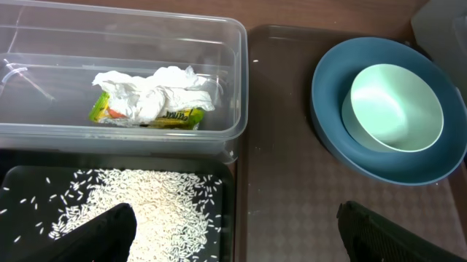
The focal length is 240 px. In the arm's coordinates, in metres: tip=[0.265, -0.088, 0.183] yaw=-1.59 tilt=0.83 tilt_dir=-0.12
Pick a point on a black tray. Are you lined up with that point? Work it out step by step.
Black tray: pixel (26, 167)
Going straight down, the gripper lands at: (214, 219)
Error right in the image: about -0.218 m
Error up in the image: about 0.053 m
Image right, in the arm's axes = (cos(yaw), sin(yaw)) = (cos(-1.59), sin(-1.59)) = (-0.019, -1.000)
Image up, in the arm's axes = (-sin(yaw), cos(yaw)) = (1.000, -0.019)
Move = error right * image right + error up * image up = -0.218 * (-0.019, -1.000) + 0.053 * (1.000, -0.019) = (0.057, 0.217) m
New position = tip + move = (0.265, -0.088) + (0.057, 0.217) = (0.322, 0.129) m
Distance to move = sqrt(0.057^2 + 0.217^2) = 0.224 m
Lined up (within 0.02 m)? 0.224 >= 0.02, so no
